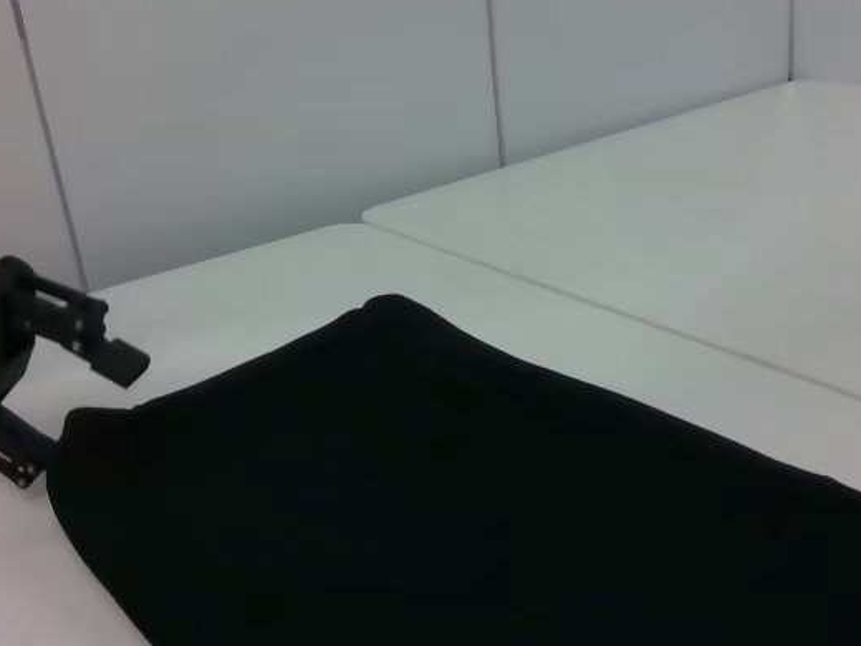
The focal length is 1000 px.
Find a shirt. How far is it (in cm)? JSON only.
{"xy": [502, 497], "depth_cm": 42.1}
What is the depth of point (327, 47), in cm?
83.9
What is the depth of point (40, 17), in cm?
72.5
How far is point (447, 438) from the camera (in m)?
0.471
